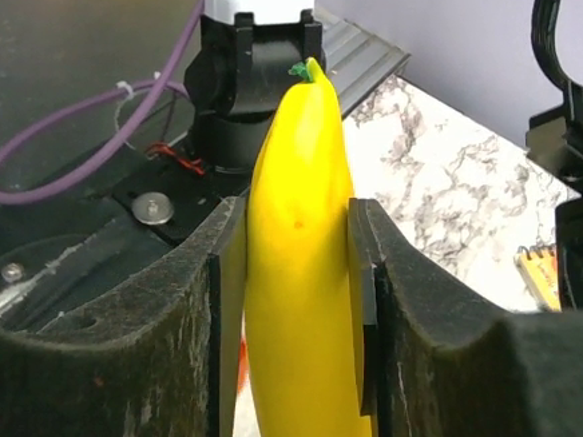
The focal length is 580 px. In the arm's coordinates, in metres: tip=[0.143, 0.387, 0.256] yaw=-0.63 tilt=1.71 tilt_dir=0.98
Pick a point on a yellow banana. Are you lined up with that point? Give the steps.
Yellow banana: pixel (297, 286)
Going straight down, the gripper lands at: (301, 204)
Error right in the picture ≈ -0.001 m
Error up in the picture ≈ -0.026 m
Picture right, in the arm's axes = (cos(yaw), sin(yaw)) = (cos(-0.63), sin(-0.63)) = (0.808, -0.589)
Picture up, in the arm's axes = (-sin(yaw), cos(yaw)) = (0.589, 0.808)
Move = error right × picture right + error up × picture up = -0.001 × (0.808, -0.589) + (-0.026) × (0.589, 0.808) = (-0.016, -0.020) m
Target = tip + move = (0.143, 0.387) + (-0.016, -0.020) = (0.127, 0.367) m
Length of the move = √((-0.016)² + (-0.020)²) = 0.026 m
Lined up (within 0.02 m)? 0.026 ≥ 0.02, so no
